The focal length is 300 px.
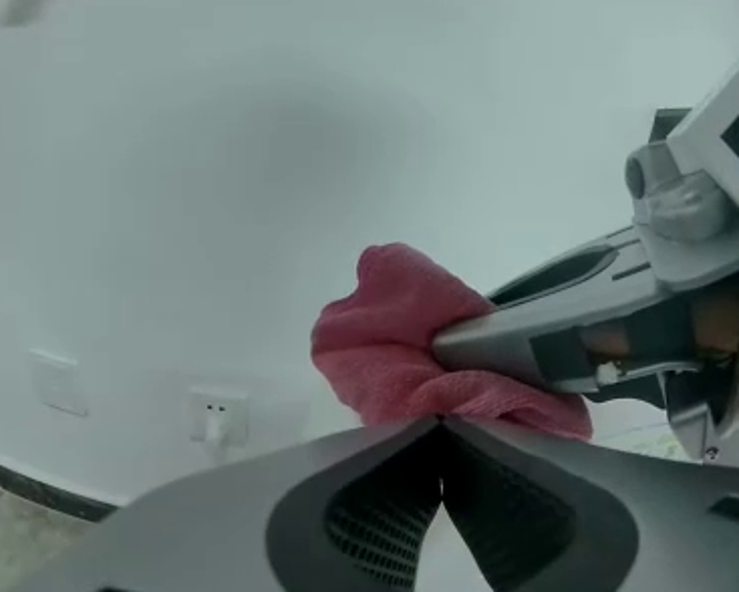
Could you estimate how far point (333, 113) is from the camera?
32.2 centimetres

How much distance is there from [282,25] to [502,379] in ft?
1.326

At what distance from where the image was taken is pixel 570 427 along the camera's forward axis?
0.338 ft

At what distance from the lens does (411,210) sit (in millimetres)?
381

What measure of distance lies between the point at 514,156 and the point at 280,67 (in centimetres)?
33.0

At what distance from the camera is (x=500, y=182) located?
0.388 m

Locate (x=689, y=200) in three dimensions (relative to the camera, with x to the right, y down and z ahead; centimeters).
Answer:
(9.5, -2.7, 5.8)

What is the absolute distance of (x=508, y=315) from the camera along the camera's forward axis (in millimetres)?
110

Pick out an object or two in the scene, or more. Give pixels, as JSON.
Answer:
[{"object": "cloth", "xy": [385, 349]}]

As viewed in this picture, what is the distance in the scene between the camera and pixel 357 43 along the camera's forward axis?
0.293m

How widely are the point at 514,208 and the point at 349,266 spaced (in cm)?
25.8

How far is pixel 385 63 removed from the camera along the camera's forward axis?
0.307 meters

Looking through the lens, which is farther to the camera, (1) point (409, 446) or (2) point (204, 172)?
(2) point (204, 172)

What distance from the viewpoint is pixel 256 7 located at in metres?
0.257

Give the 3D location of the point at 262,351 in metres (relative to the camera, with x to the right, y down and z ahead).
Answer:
(-0.142, 0.074, 0.408)

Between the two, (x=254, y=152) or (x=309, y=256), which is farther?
(x=309, y=256)

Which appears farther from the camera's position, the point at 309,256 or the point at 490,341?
the point at 309,256

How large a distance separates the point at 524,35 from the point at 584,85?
0.144 m
